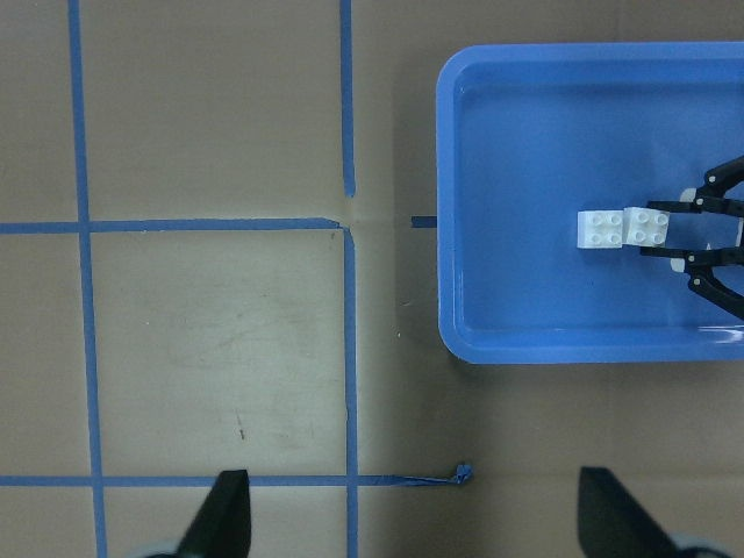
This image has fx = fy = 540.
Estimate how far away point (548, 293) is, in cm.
48.8
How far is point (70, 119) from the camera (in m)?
0.48
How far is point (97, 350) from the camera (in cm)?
49.9
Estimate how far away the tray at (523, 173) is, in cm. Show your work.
Real size ≈ 26.5 cm
Edge pixels: (578, 44), (578, 363)
Size in pixels = 363 − 44 = 319 px
Distance = focal length × real size ÷ size in pixels = 540 × 26.5 ÷ 319 = 44.9 cm
